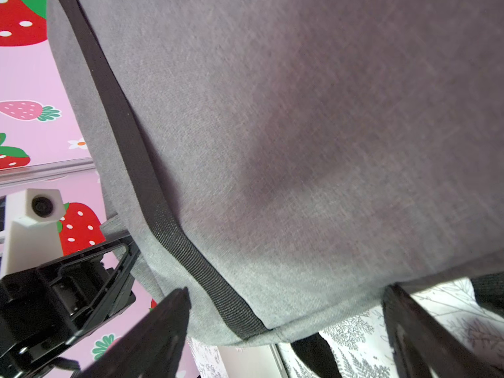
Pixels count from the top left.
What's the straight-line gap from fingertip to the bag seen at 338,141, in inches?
Distance is 2.6 in.
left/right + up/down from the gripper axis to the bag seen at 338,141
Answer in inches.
Move 0.8 in right and 2.4 in up.
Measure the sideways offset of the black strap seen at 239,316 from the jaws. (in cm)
Probably 2.7 cm left.
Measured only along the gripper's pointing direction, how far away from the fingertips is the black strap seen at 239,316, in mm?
Around 18 mm forward.
